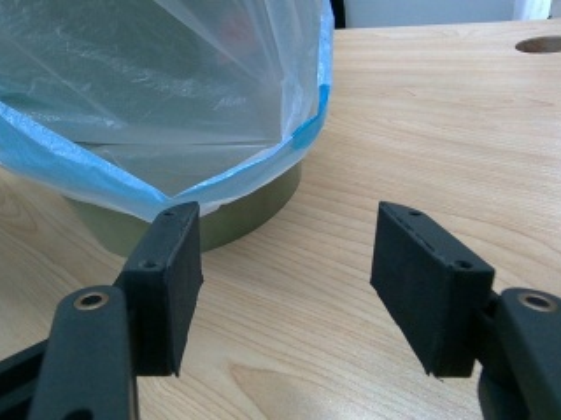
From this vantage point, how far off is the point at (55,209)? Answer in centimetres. About 30.1 centimetres.
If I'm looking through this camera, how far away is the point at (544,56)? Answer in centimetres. About 35.4 centimetres.
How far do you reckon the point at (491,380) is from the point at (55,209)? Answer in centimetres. About 32.3 centimetres.
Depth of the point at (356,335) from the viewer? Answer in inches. About 6.4 inches.
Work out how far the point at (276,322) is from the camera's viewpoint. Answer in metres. About 0.174 metres.
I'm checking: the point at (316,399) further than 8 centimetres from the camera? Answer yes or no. Yes.
